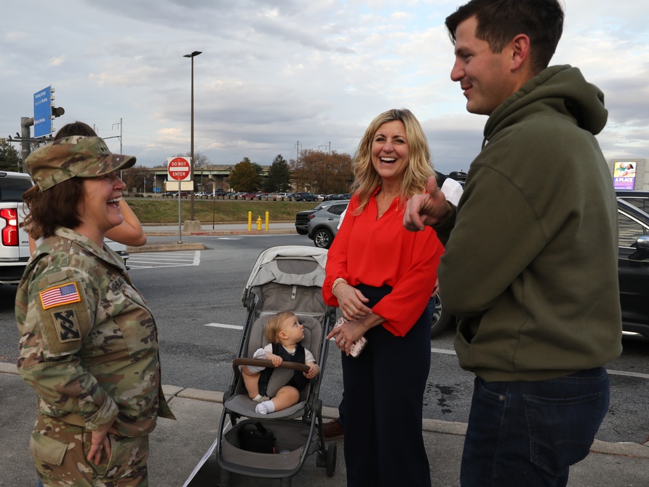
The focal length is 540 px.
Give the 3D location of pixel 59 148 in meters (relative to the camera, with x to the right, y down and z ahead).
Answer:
(-0.96, -0.35, 1.98)

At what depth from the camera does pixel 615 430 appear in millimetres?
4198

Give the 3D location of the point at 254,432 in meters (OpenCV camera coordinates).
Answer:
(-0.41, 1.11, 3.17)

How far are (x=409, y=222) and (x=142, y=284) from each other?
944 cm

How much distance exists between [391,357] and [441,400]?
2.38 meters

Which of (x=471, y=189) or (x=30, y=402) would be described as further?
(x=30, y=402)

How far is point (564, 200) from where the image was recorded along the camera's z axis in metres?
1.40

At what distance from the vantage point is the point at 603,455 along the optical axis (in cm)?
349

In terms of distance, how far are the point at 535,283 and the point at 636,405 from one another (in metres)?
4.09

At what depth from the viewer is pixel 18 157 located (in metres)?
67.1

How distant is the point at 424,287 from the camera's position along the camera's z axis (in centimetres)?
259

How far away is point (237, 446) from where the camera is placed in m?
3.14

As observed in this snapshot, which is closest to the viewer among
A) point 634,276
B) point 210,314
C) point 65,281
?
point 65,281

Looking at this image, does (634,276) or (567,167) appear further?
(634,276)

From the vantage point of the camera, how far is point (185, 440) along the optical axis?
145 inches

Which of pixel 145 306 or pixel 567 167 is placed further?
pixel 145 306

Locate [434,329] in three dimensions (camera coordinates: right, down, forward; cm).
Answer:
(135, 106, 660)

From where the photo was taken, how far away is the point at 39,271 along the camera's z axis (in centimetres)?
188

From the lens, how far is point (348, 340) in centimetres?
266

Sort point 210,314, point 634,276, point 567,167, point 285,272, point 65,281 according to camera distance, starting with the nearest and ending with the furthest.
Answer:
point 567,167, point 65,281, point 285,272, point 634,276, point 210,314

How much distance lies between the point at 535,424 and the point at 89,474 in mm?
1559

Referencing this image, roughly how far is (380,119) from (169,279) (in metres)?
8.94

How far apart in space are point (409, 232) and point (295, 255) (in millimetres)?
1310
